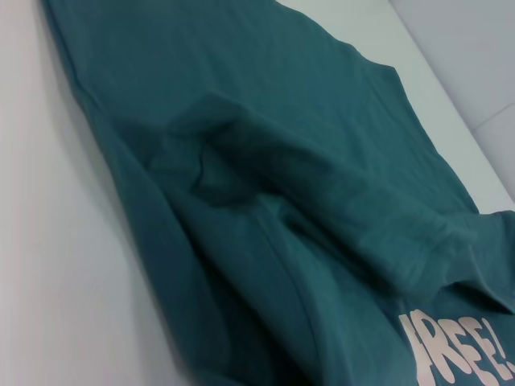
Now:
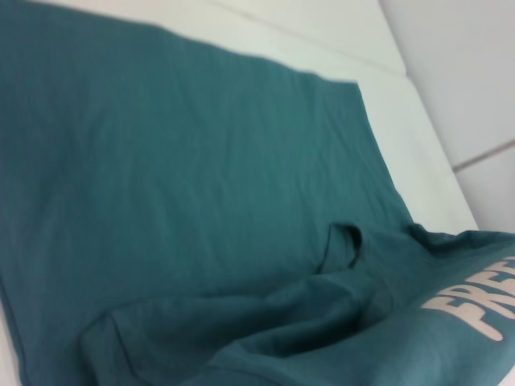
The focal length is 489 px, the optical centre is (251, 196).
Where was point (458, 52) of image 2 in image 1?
out of view
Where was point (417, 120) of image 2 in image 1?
out of view
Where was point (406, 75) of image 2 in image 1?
out of view
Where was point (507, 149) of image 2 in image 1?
out of view
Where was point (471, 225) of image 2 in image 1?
out of view
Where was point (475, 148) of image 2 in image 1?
out of view
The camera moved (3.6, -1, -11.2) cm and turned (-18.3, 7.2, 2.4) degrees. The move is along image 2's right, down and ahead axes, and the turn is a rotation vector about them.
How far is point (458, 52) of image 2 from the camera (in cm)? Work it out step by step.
Match in image 1: out of view, so can't triangulate
Depth ~ 85.7 cm
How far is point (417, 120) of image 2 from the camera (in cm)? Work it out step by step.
Match in image 1: out of view, so can't triangulate
Depth ~ 83.8 cm
